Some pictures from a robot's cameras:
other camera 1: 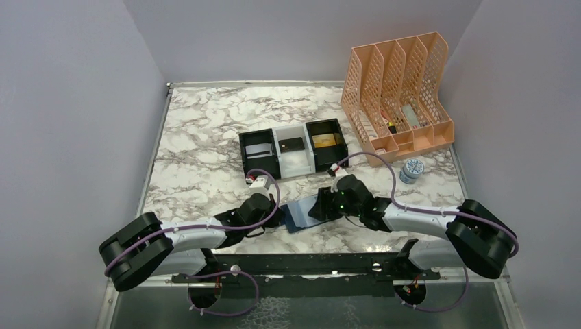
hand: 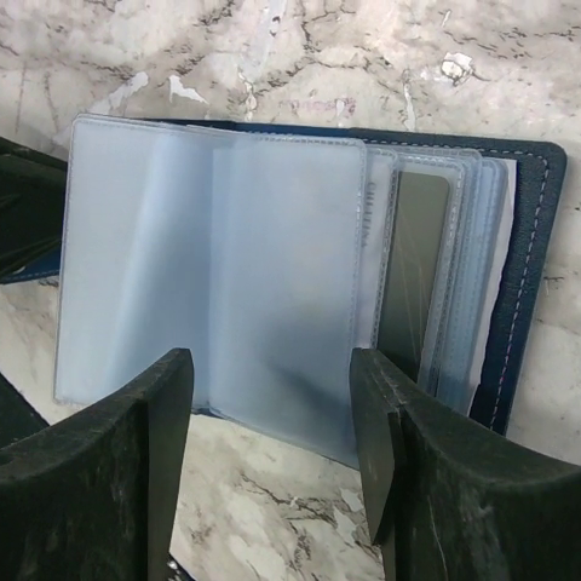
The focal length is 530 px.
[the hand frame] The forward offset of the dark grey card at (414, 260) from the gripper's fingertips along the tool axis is 1.5 centimetres.
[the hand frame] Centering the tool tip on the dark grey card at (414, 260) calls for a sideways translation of 3.9 centimetres right.
